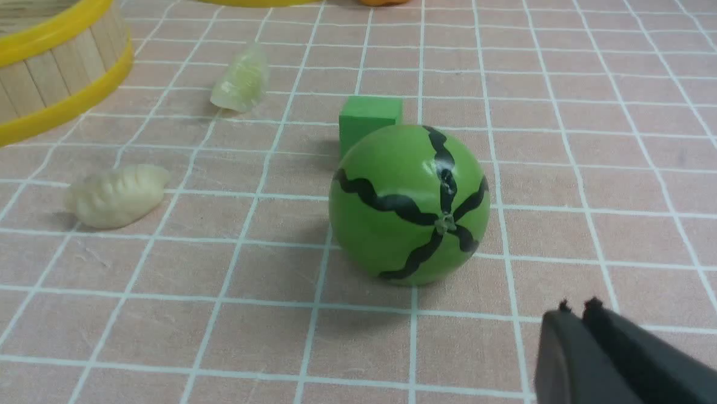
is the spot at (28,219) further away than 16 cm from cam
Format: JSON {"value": true}
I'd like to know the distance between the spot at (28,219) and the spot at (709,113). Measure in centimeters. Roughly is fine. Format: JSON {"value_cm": 46}
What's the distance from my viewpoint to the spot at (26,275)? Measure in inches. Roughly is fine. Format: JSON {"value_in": 12}
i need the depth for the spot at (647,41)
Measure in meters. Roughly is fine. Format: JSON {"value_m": 0.47}
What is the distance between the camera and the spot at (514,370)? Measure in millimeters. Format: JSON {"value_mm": 248}
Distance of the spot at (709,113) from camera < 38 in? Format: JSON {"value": true}
